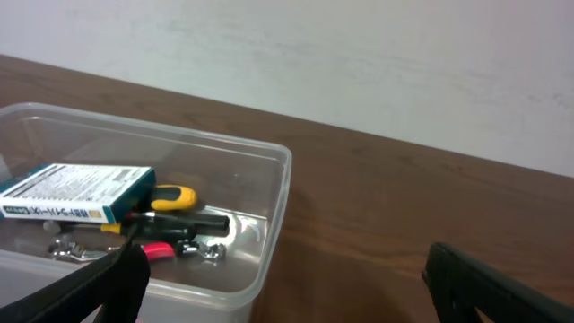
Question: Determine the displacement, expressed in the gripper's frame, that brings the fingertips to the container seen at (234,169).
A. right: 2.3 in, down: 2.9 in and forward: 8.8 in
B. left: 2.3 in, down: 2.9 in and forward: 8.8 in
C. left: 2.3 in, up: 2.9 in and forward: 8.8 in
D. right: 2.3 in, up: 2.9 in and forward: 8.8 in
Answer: B. left: 2.3 in, down: 2.9 in and forward: 8.8 in

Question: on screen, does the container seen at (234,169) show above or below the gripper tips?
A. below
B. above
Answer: B. above

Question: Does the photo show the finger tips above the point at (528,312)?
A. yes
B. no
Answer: A. yes

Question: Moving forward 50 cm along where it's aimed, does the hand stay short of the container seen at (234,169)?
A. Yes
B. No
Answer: B. No

